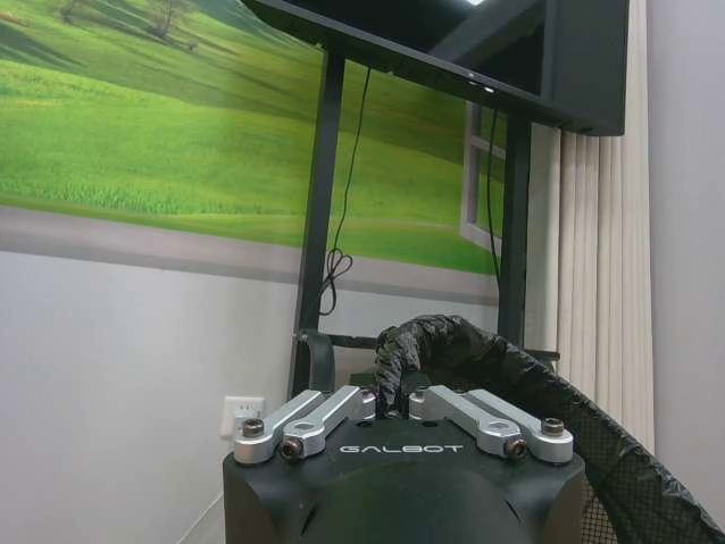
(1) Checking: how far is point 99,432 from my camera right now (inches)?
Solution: Approximately 33.8 inches.
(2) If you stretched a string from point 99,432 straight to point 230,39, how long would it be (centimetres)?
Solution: Approximately 88.1 centimetres.
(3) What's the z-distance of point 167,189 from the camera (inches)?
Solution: Approximately 37.1 inches.
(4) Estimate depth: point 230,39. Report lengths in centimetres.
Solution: Approximately 102.1 centimetres.
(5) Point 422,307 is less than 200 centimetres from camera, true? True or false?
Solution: True.
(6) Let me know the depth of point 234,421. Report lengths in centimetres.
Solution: Approximately 93.0 centimetres.
